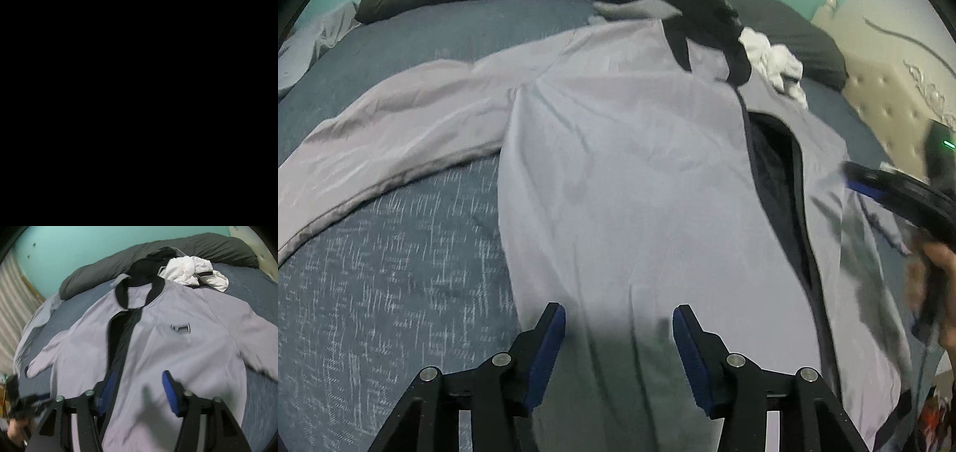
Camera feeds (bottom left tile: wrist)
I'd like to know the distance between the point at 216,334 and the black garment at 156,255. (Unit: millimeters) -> 495
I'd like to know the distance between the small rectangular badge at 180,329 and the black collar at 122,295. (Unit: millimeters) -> 223
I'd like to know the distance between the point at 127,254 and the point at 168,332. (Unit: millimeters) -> 644
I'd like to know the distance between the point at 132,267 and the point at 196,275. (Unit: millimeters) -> 260
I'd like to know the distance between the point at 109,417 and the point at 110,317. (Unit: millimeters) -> 262
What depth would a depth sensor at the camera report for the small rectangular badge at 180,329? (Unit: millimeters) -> 200
